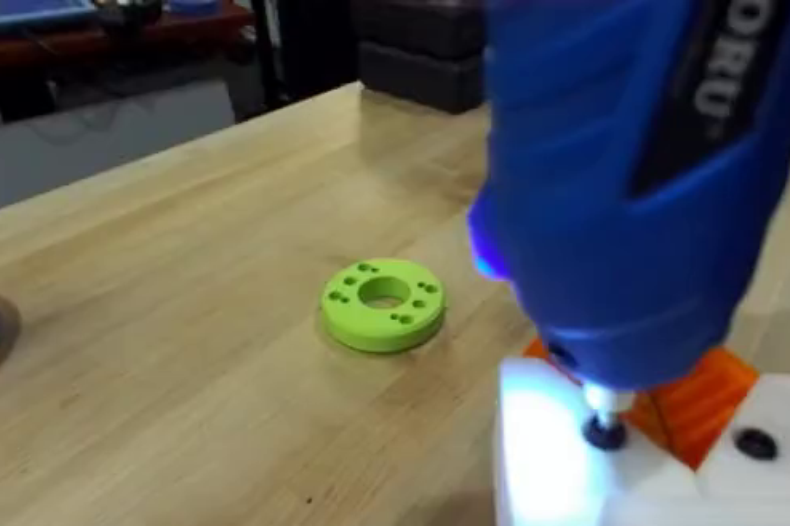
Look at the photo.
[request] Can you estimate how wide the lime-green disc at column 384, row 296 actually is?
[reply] The lime-green disc at column 384, row 296: about 9 cm.
